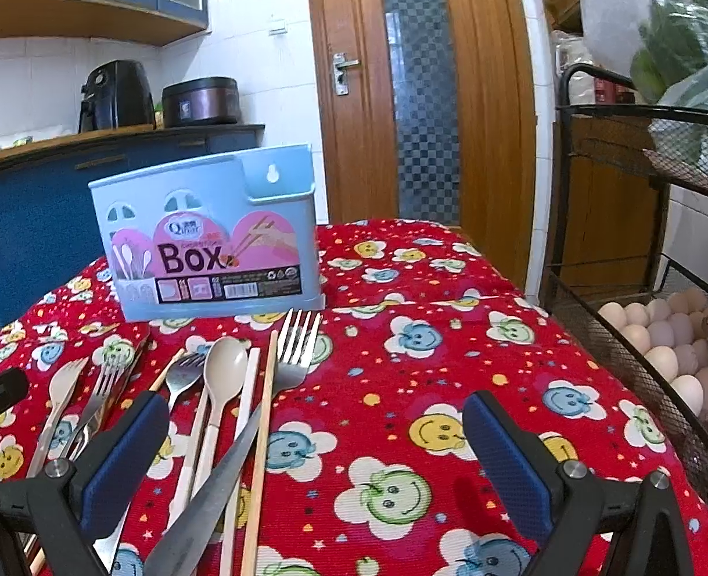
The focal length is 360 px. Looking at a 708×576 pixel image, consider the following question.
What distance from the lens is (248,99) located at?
4.459ft

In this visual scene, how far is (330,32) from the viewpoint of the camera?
116.0cm

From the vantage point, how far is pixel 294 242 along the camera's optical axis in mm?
262

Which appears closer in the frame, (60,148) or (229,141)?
(60,148)

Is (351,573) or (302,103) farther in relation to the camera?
(302,103)

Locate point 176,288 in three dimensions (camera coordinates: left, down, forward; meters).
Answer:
(0.143, 0.000, 0.264)

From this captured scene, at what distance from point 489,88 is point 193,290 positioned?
1354mm

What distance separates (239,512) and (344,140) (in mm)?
1404

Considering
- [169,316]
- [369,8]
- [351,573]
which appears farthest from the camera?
[369,8]

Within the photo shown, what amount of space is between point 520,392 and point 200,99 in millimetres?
1363

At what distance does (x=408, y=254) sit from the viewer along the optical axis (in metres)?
0.419

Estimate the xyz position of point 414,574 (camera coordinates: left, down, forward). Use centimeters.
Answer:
(-2.5, 10.2, 9.6)

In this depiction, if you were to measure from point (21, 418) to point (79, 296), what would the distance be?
0.260 metres

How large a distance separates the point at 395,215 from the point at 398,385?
129.9cm

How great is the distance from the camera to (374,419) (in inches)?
6.81

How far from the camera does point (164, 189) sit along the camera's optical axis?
9.11 inches

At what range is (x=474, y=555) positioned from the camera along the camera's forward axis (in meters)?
0.100

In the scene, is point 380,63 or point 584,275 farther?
point 380,63

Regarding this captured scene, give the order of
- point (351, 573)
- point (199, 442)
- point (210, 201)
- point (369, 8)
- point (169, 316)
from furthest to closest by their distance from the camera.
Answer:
point (369, 8), point (169, 316), point (210, 201), point (199, 442), point (351, 573)

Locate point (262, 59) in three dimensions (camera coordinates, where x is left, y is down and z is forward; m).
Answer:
(0.365, -0.989, 1.272)

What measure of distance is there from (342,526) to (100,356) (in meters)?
0.220

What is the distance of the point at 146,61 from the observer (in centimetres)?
122.3

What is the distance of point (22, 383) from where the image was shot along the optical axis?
125 mm
